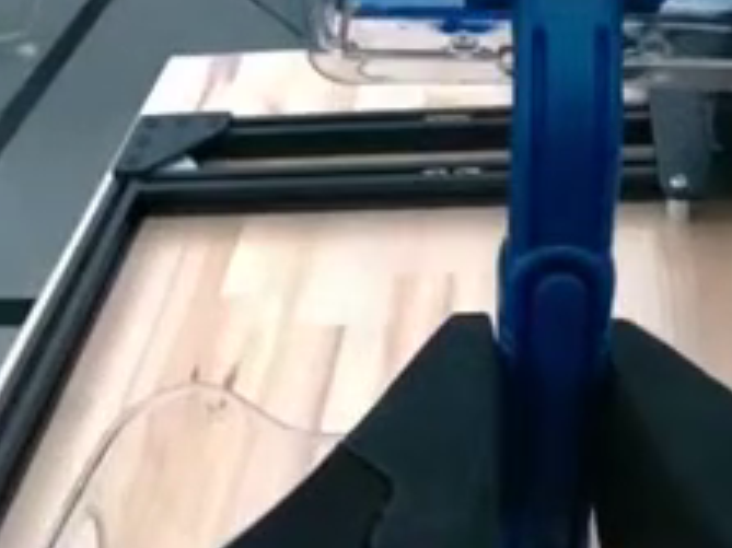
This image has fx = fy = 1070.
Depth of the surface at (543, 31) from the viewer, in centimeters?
about 8.8 centimeters

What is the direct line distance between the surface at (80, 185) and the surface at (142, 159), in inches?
about 61.9 inches

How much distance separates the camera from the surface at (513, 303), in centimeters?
about 9.2 centimeters

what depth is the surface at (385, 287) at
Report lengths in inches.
about 22.1 inches

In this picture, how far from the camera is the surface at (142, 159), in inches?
about 25.5 inches

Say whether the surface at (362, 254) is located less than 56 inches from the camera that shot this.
yes

